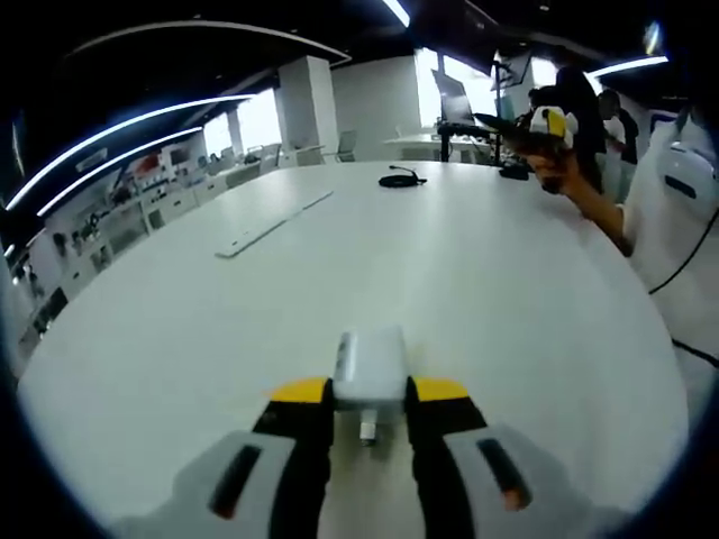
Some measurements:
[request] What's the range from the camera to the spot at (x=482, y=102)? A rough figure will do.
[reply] Approx. 330cm
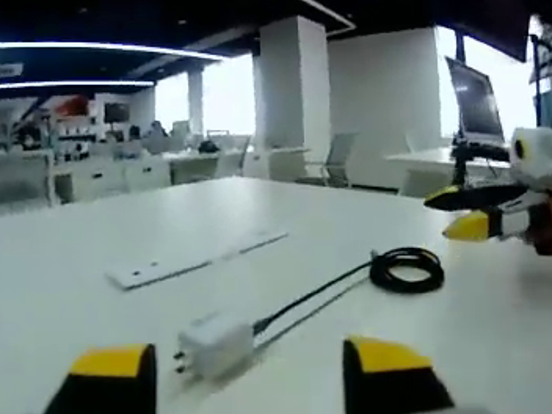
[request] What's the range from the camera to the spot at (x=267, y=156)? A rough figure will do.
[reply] Approx. 348cm
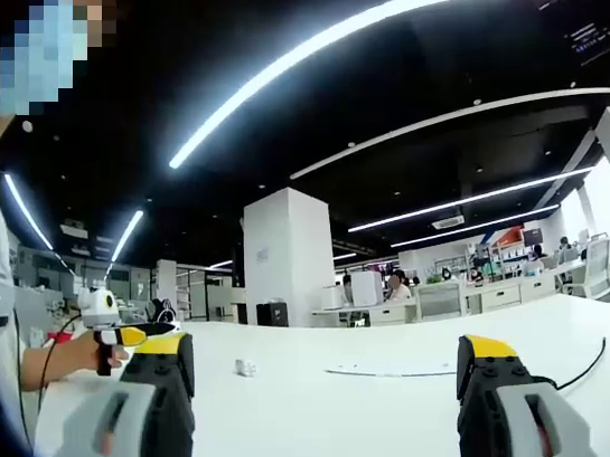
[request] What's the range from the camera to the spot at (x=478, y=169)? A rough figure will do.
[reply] Approx. 314cm
